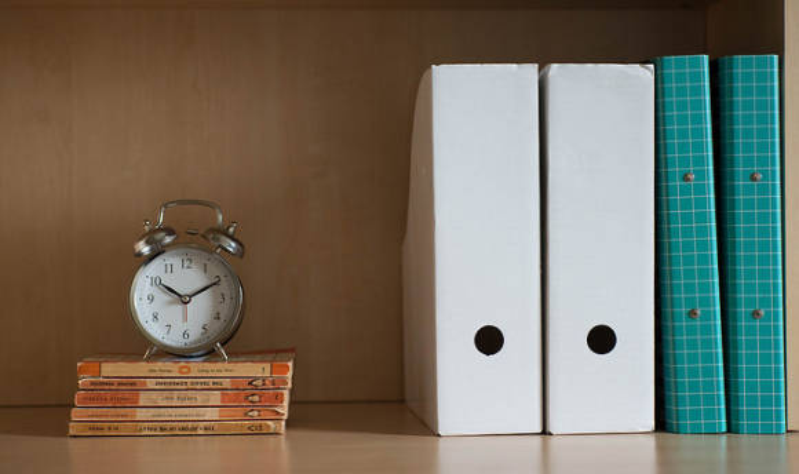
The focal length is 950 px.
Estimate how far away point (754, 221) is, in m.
0.956
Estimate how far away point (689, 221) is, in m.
0.955
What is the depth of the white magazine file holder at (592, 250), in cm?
94.3
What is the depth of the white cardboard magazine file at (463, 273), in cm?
93.4
